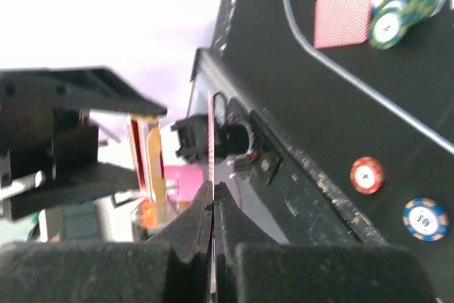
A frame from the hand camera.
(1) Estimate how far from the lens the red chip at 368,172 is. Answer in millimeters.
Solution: The red chip at 368,172 has a depth from the camera of 361 millimeters.
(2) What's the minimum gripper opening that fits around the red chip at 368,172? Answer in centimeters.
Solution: The red chip at 368,172 is approximately 3.8 centimeters in width.
